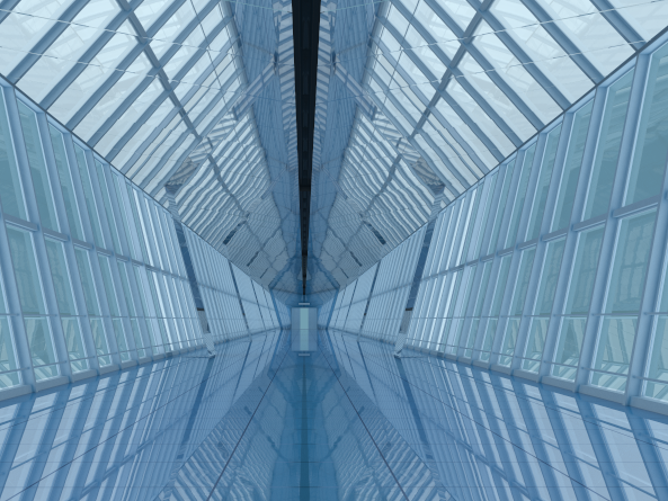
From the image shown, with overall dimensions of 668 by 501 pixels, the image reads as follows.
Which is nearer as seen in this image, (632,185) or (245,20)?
(245,20)

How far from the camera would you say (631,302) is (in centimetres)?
2748

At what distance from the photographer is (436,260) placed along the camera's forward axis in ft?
84.1

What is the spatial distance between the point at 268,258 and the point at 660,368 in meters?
26.3

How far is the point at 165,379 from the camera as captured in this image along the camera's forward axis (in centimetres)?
1549

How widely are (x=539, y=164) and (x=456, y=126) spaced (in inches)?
132

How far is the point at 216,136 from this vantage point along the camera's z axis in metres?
16.2

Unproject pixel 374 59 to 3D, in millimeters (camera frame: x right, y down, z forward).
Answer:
(469, -2145, 10699)

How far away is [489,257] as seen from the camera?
22075 millimetres

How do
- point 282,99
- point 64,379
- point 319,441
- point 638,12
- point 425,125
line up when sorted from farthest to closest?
point 425,125, point 64,379, point 282,99, point 638,12, point 319,441

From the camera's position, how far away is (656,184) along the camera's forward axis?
30.0 m

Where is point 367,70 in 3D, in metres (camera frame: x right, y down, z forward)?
(0.41, -2.10, 11.17)

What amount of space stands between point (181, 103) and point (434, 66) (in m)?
4.09

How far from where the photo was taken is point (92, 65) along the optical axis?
1248 cm

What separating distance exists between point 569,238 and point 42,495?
11162 mm

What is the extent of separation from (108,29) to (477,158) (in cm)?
1242

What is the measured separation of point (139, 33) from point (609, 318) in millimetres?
19728

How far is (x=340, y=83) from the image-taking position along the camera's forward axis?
11.6 meters

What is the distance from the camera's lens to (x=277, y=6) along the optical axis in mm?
8403

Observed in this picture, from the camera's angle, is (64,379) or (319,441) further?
(64,379)

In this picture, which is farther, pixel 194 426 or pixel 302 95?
pixel 302 95

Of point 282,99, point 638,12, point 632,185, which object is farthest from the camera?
point 632,185

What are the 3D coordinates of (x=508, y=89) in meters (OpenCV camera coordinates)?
(2.61, -2.37, 14.16)
